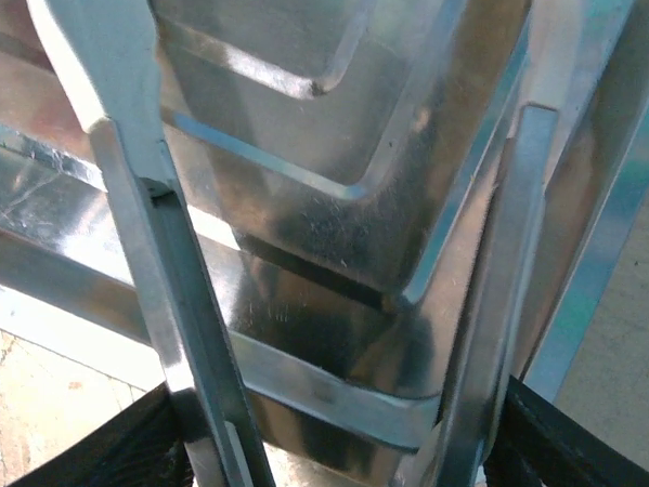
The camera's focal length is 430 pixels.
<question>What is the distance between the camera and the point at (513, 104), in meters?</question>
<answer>0.117</answer>
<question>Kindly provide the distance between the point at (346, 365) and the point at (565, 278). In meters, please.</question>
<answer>0.064</answer>
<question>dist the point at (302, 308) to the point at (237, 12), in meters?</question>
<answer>0.083</answer>
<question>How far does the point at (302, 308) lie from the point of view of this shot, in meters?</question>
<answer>0.116</answer>
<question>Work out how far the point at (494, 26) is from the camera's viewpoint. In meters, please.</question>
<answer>0.117</answer>
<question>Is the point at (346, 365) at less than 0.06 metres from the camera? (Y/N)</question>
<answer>N</answer>
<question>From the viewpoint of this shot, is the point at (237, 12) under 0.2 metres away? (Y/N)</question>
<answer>Y</answer>
